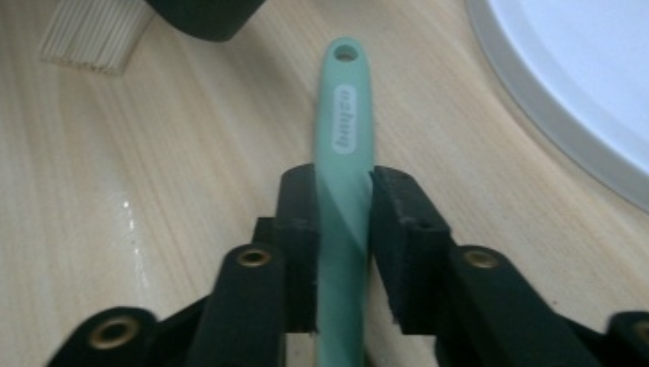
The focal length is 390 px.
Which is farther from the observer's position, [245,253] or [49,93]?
[49,93]

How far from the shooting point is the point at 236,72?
13.3 centimetres

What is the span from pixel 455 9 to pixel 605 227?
91 mm

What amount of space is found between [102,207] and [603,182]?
152 millimetres

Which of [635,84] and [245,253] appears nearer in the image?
[245,253]

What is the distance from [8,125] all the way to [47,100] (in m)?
0.014

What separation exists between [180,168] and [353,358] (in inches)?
2.96

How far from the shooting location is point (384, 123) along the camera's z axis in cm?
12.8

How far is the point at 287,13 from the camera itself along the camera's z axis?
144 mm

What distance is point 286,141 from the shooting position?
0.124m

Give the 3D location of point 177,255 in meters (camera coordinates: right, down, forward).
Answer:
(-0.042, 0.021, 0.109)

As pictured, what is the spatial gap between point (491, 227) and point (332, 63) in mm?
66

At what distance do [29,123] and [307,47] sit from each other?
97 mm

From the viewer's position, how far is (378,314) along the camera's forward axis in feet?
0.314

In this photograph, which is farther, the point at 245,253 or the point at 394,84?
the point at 394,84

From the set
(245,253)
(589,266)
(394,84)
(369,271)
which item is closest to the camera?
(245,253)

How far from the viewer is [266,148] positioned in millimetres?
123

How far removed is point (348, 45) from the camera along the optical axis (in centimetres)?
11.1

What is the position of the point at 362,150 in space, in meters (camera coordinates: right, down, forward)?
(0.009, -0.008, 0.094)

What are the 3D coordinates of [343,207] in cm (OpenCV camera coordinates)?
(0.4, 0.5, 8.9)

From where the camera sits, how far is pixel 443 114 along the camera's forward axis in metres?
0.130

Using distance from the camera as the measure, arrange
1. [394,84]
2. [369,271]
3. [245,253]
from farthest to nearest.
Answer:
1. [394,84]
2. [369,271]
3. [245,253]

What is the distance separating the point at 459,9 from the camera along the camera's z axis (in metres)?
0.147
